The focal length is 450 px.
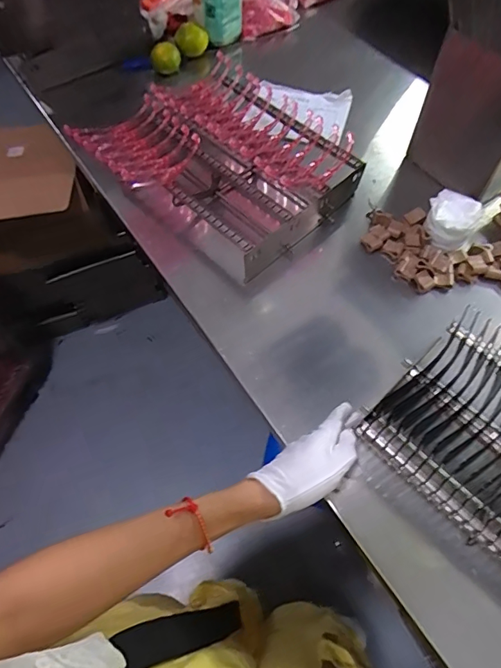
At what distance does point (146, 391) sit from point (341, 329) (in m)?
0.702

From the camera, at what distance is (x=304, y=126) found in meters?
0.670

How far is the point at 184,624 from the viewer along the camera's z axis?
40.8 cm

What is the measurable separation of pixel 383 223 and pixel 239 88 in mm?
315

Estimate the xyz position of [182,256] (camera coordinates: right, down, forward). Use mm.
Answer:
(-125, -142, 831)

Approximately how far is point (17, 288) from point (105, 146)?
68.9cm

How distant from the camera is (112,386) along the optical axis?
4.991ft

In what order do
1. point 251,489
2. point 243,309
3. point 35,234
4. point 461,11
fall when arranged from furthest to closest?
1. point 243,309
2. point 35,234
3. point 461,11
4. point 251,489

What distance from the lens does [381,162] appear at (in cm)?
145.0

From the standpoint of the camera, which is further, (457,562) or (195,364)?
(195,364)

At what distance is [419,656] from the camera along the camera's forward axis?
1.058 m

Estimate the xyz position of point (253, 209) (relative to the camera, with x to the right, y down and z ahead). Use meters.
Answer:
(0.005, -0.212, 0.766)

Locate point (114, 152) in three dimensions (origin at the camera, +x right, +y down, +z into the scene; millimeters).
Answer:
(-192, -257, 640)

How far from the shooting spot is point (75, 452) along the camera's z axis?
147.7cm

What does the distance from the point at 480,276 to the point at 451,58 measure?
0.974ft

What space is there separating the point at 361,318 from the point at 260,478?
2.798 feet

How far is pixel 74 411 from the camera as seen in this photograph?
1495 millimetres

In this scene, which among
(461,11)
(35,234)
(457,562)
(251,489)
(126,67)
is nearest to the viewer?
(251,489)

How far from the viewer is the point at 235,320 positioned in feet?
4.731

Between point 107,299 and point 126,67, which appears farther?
point 107,299

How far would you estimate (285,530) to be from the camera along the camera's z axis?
1.166 m

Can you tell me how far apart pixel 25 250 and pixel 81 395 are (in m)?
0.577

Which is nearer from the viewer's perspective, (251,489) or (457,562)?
(251,489)
